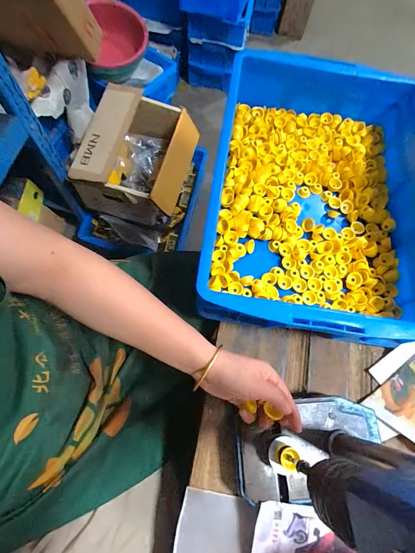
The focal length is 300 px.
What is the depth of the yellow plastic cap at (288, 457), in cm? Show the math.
Endpoints: (289, 446), (289, 471)
True size ≈ 3.0 cm
Apparent size = 471 - 446 = 25 px
Distance = focal length · true size / apparent size = 300 · 3.0 / 25 = 36.0 cm
